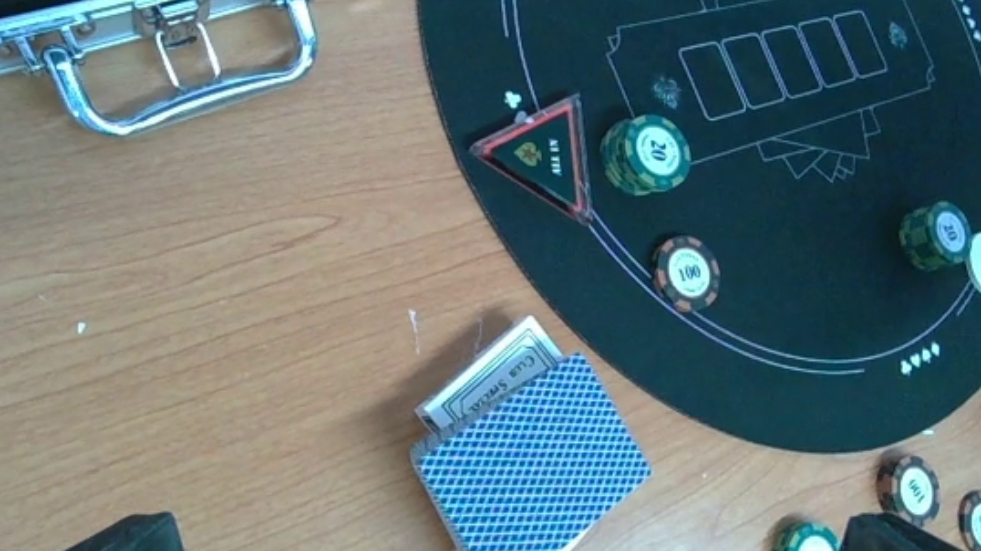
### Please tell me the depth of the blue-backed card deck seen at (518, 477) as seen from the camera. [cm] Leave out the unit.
28.3

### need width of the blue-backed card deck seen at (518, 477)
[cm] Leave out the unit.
8.7

